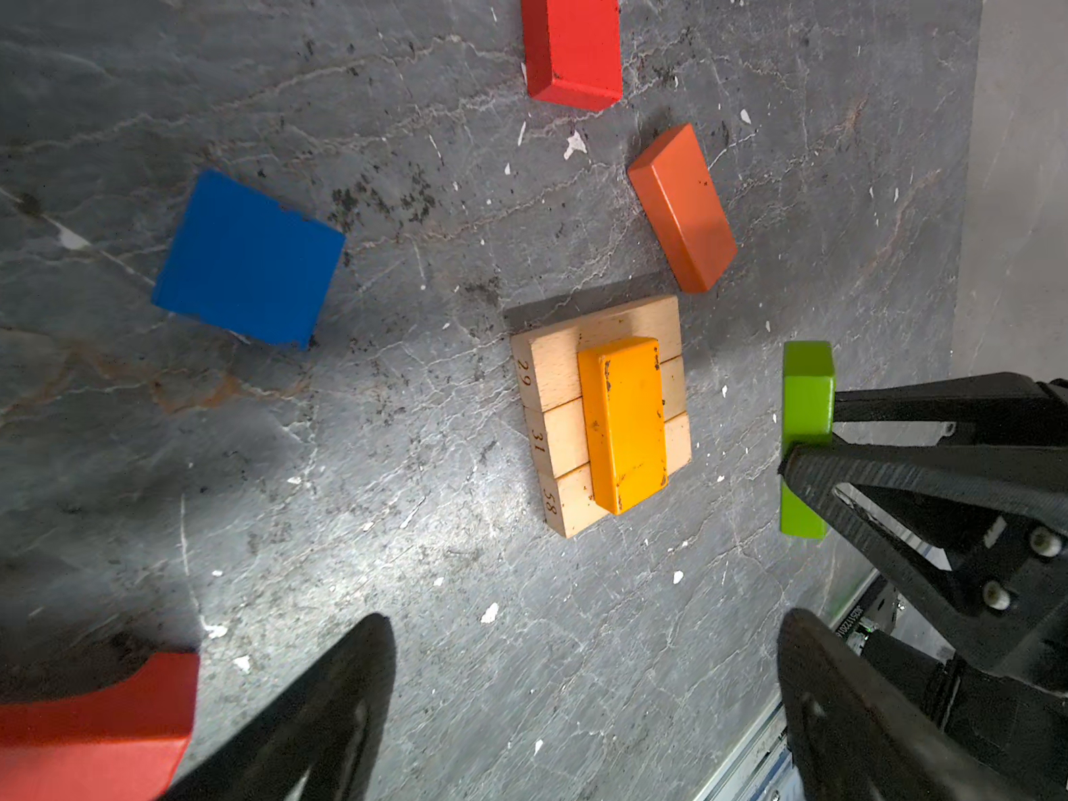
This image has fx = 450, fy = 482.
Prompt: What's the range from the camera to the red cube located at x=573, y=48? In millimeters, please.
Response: 146 mm

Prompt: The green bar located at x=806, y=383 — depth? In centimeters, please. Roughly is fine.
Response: 14 cm

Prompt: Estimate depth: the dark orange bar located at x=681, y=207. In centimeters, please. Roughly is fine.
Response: 19 cm

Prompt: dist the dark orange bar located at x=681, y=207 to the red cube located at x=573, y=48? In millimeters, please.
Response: 68 mm

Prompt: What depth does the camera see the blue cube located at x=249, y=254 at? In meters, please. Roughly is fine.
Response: 0.10 m

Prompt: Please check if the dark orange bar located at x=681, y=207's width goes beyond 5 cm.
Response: no

